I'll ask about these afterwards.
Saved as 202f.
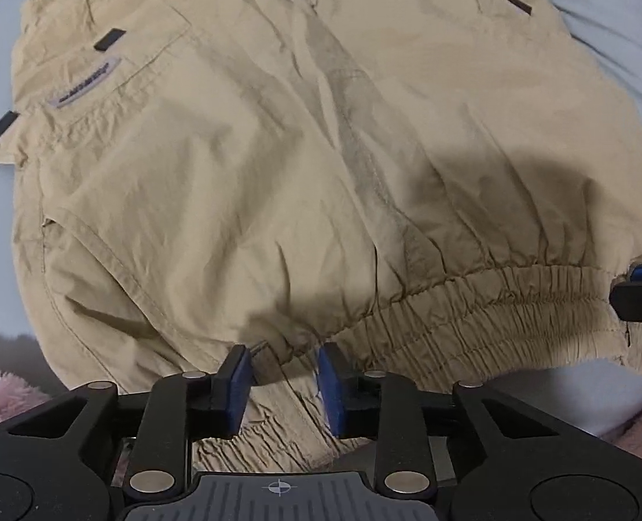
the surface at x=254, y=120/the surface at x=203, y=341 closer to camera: the surface at x=203, y=341
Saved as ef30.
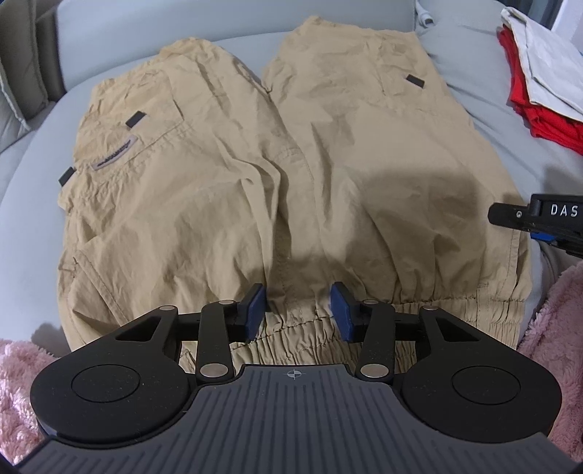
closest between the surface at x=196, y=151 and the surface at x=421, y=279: the surface at x=421, y=279
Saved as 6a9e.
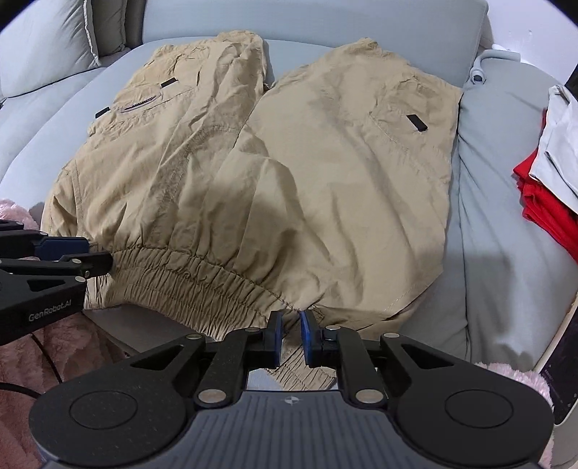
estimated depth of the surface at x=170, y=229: 171 millimetres
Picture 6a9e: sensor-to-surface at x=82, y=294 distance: 117 millimetres
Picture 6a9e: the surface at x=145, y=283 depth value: 165 millimetres
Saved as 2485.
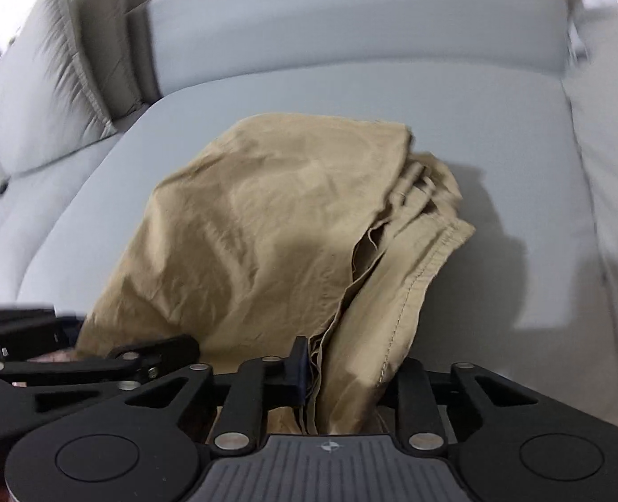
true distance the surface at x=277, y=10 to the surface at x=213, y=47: 169 millimetres
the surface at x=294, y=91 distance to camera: 387 millimetres
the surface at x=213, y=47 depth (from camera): 587 millimetres
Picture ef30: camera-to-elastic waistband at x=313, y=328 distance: 156 millimetres
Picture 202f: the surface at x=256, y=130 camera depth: 208 millimetres
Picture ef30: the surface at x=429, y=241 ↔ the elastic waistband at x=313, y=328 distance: 98 millimetres
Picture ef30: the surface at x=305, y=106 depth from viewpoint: 283 millimetres
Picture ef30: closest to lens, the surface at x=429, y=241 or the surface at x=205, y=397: the surface at x=205, y=397
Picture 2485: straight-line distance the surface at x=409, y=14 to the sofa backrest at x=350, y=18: 102 millimetres
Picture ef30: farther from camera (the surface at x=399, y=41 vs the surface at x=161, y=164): the surface at x=399, y=41
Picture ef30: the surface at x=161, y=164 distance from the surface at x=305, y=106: 166 millimetres
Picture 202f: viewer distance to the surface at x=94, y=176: 195 millimetres
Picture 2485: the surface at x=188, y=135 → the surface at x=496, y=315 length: 413 millimetres
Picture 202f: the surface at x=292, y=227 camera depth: 184 millimetres
